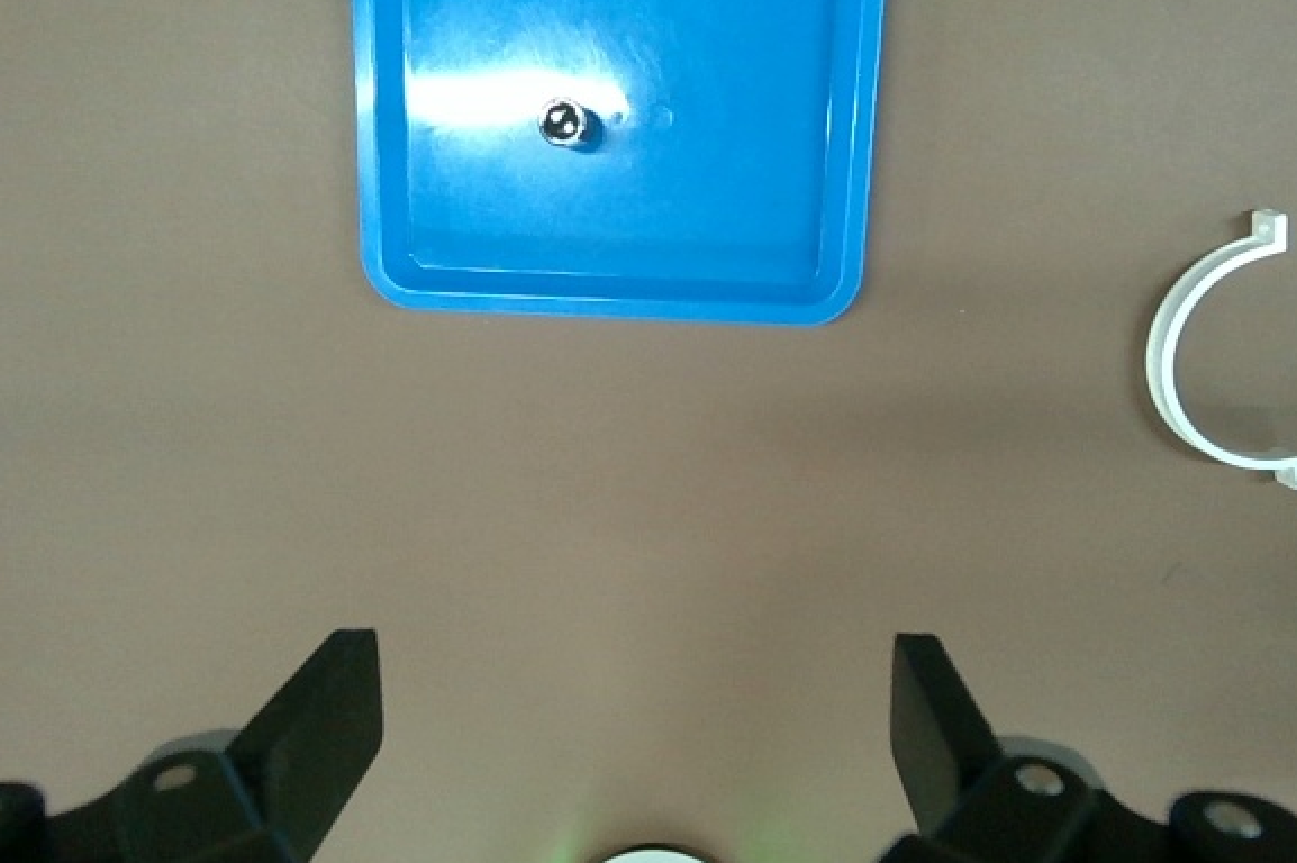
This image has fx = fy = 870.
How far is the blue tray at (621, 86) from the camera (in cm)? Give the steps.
True span ≈ 33.1 cm
Edge pixels: (359, 94), (873, 114)
Span in pixels = √((873 − 359)² + (114 − 94)²) = 514 px
Distance from the camera = focal length × true span / span in pixels = 870 × 33.1 / 514 = 56.0 cm
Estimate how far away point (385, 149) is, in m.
0.572
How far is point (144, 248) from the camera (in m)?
0.604
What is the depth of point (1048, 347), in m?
0.612
